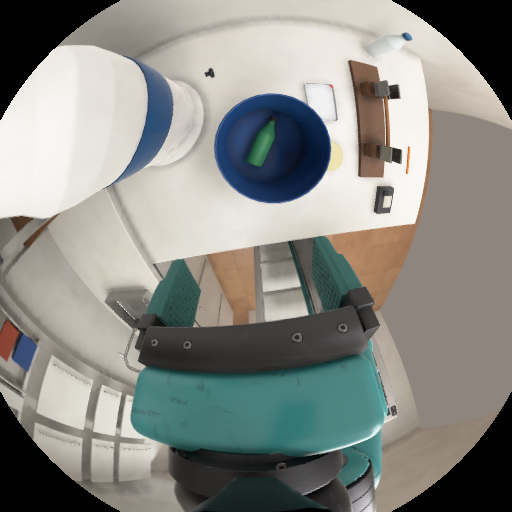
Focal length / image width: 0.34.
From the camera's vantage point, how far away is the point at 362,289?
0.072 metres

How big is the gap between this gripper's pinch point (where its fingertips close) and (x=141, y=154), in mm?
319

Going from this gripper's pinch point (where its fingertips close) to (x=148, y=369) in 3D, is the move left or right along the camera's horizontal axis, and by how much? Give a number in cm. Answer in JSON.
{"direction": "left", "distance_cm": 4.0}

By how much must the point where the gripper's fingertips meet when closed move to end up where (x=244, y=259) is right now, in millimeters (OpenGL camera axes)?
(-124, -30, -1807)

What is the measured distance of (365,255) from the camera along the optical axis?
1965 mm

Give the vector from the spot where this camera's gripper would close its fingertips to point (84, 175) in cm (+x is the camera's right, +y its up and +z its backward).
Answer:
(-22.5, 11.6, -0.2)

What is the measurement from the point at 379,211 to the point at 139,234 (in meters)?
1.150

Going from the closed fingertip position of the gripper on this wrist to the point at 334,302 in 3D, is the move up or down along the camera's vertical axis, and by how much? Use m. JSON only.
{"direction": "down", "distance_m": 0.017}

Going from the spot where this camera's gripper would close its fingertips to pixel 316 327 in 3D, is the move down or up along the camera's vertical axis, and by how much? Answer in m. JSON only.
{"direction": "down", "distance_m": 0.018}

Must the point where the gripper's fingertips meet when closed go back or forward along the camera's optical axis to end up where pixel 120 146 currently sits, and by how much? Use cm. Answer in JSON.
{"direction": "forward", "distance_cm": 3.9}

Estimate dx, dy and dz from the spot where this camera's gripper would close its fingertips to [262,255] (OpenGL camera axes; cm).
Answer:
(5.7, 1.3, -127.8)

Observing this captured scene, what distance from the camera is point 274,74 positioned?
1.153ft

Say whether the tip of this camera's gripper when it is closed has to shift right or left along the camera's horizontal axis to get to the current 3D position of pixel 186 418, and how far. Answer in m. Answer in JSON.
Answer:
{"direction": "left", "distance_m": 0.018}

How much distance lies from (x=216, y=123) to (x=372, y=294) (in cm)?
319.9

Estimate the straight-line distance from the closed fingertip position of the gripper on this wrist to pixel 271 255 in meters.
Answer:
1.288

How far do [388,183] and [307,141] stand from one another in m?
0.455

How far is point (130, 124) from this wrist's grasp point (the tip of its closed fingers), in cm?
27.8

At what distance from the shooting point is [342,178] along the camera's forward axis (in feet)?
1.950

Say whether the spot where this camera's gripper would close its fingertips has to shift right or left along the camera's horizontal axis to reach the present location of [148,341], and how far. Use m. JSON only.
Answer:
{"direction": "left", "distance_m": 0.045}

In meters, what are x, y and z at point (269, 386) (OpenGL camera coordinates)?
(0.004, -0.041, -0.044)
